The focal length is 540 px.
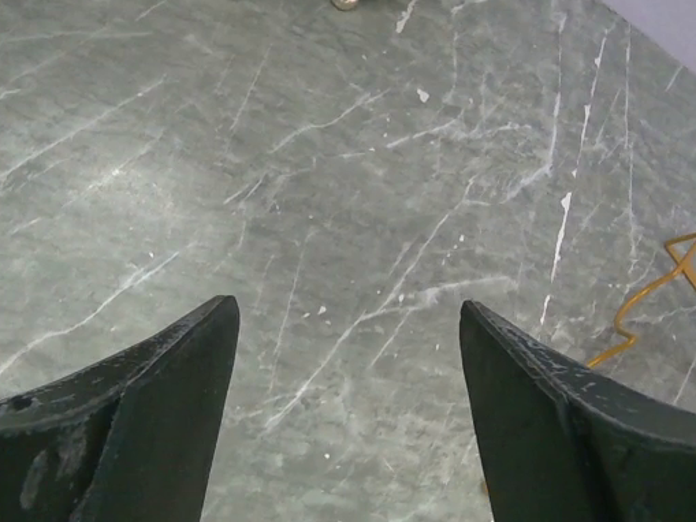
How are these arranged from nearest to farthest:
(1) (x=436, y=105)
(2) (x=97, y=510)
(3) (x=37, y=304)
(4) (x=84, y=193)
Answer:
(2) (x=97, y=510), (3) (x=37, y=304), (4) (x=84, y=193), (1) (x=436, y=105)

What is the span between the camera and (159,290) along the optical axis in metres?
0.357

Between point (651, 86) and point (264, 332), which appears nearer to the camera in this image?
point (264, 332)

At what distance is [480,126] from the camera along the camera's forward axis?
500 millimetres

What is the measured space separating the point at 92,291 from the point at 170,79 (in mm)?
165

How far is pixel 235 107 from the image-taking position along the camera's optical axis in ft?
1.338

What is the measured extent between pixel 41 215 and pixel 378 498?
296mm

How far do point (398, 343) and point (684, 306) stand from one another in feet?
1.125

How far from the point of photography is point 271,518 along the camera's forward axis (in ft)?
1.158

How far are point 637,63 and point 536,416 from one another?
0.667 m

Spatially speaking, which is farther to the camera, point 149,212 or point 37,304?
point 149,212

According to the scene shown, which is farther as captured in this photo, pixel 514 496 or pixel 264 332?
pixel 264 332

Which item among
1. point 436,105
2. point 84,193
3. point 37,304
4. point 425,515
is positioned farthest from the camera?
point 436,105

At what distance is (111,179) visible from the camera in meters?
0.360

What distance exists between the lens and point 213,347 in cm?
12.6

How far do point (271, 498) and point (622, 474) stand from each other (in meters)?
0.329

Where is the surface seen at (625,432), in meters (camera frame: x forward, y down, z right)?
(0.066, 0.021, 0.034)

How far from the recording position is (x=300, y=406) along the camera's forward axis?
0.376 m

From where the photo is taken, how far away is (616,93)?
592 millimetres

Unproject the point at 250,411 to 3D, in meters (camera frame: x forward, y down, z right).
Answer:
(0.363, 0.101, -0.065)

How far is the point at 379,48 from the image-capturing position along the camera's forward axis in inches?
18.68

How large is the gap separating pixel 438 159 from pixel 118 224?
0.881ft

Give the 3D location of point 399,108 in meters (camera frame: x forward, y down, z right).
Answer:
(0.468, -0.135, 0.046)
